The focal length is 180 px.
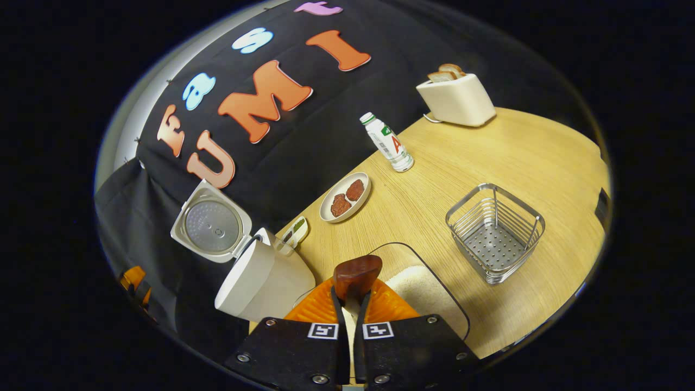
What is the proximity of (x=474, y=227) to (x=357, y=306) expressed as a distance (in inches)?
8.17

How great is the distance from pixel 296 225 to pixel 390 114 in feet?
2.275

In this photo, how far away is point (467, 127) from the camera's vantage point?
0.389m

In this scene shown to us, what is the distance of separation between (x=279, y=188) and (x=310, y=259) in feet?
1.646

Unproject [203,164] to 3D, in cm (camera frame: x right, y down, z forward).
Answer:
(-77.7, -20.7, 67.5)

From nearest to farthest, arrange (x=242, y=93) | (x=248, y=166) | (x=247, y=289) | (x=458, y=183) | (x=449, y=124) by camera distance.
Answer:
(x=247, y=289) → (x=458, y=183) → (x=449, y=124) → (x=242, y=93) → (x=248, y=166)

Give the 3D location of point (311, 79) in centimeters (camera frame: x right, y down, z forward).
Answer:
(-15.7, -57.1, 56.0)

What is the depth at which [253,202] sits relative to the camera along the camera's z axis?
85.3 centimetres

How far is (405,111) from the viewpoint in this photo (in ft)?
2.253

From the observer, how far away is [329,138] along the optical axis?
0.726 metres

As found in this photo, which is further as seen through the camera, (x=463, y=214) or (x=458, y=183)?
(x=458, y=183)

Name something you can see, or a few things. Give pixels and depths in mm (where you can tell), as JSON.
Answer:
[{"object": "toaster", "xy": [456, 98], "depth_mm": 307}, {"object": "bottle", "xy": [387, 142], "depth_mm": 410}, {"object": "wooden spoon", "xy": [357, 275], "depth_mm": 100}, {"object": "wire chopstick holder", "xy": [495, 233]}]

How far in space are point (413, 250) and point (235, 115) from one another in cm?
87.5

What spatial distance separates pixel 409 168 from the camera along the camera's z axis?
45.7 cm

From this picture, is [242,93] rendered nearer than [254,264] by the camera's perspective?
No

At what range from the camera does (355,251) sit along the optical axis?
0.369 m

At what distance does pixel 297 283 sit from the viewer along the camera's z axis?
301 millimetres

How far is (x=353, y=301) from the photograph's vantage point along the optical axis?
10.3cm
